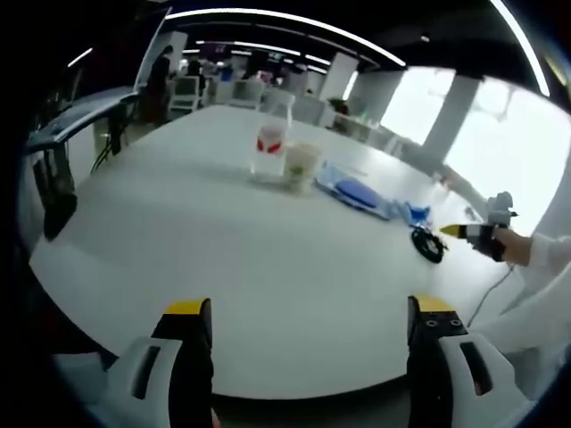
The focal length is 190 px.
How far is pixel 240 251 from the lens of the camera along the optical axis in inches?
8.92

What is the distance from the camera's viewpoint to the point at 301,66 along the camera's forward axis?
6.589 feet

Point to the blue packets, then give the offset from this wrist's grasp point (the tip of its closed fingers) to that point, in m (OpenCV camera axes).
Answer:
[357, 189], offset (0.135, -0.125, 0.329)

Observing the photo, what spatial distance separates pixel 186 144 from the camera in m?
0.395

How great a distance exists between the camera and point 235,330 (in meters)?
0.151

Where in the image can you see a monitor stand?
(54, 193)

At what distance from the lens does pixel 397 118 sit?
10.643 ft

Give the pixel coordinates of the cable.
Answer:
(428,242)

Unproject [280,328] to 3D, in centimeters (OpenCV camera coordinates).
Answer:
(-2.4, 11.0, 16.9)

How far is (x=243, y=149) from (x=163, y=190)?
25.8 centimetres

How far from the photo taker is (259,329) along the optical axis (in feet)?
0.526

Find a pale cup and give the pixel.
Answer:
[301,166]

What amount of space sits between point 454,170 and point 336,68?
433.1 centimetres

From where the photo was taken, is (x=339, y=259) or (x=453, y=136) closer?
(x=339, y=259)

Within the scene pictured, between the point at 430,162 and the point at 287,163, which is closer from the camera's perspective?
the point at 287,163

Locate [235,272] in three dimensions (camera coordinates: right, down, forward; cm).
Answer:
(-7.8, 6.0, 20.1)

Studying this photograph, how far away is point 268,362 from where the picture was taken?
0.448ft

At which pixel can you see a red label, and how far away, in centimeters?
[273,147], 31.7 centimeters

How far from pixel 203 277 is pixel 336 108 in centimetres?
370.3

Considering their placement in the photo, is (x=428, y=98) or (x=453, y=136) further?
(x=428, y=98)

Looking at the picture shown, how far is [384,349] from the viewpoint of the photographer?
0.173 metres

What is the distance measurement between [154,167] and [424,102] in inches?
155.39
